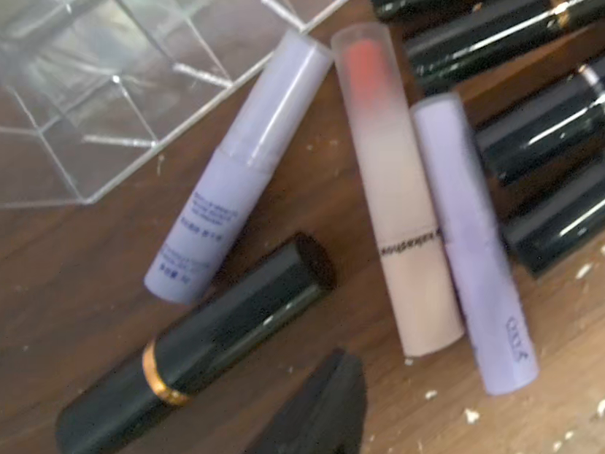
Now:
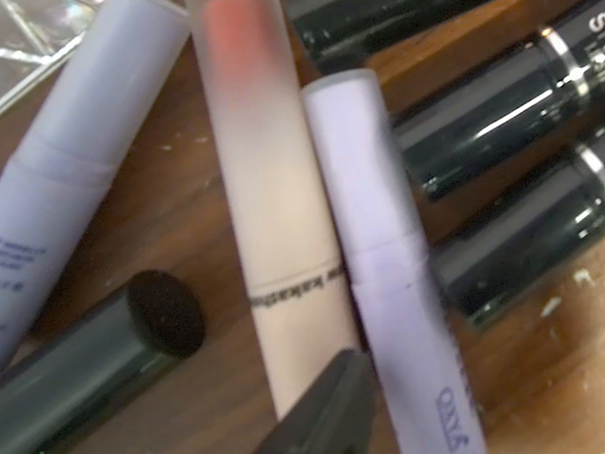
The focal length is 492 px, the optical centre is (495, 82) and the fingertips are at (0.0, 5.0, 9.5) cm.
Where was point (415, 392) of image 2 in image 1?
[490, 318]
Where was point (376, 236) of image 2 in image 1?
[461, 210]
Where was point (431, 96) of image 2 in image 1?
[501, 112]
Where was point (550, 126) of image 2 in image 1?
[585, 135]
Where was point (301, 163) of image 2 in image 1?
[411, 157]
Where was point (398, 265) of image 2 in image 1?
[477, 231]
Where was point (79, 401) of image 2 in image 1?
[262, 315]
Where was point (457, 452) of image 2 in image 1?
[520, 363]
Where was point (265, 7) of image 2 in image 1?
[385, 50]
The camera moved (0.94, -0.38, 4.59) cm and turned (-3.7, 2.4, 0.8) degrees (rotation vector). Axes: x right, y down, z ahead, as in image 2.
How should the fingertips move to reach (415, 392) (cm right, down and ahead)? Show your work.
Same point in image 1: (490, 318)
Lens distortion: small
With the camera's turn undone = (490, 318) rotated by (3.7, -2.4, -0.8) degrees = (473, 280)
Shift in y = 280 − 392 = -112 px
Pixels from centre = 280 − 82 = 198 px
Depth = (focal length × move down − pixels from centre × move ahead) ÷ shift = (492 × (-0.38) − 198 × 4.59) ÷ (-112) = (-186.96 − 908.82) ÷ (-112) = -1095.78 ÷ (-112) = 9.8 cm
Right of the camera ≈ -1.6 cm
Down from the camera ≈ 5.7 cm
Offset = (right, down, depth) − fingertips = (-1.6, 5.7, 9.8) − (0.0, 5.0, 9.5) = (-1.6, 0.7, 0.3) cm
Between the fingers? yes
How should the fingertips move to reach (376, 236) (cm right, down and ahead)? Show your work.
Same point in image 1: (461, 210)
Lens distortion: small
With the camera's turn undone = (461, 210) rotated by (3.7, -2.4, -0.8) degrees = (442, 178)
Shift in x = 442 − 376 = 66 px
Pixels from centre = 442 − 495 = -53 px
Depth = (focal length × move right − pixels from centre × move ahead) ÷ shift = (492 × 0.94 − (-53) × 4.59) ÷ 66 = (462.48 − (-243.27)) ÷ 66 = 705.75 ÷ 66 = 10.7 cm
Right of the camera ≈ -2.6 cm
Down from the camera ≈ 3.1 cm
Offset = (right, down, depth) − fingertips = (-2.6, 3.1, 10.7) − (0.0, 5.0, 9.5) = (-2.6, -1.9, 1.2) cm
Between the fingers? no
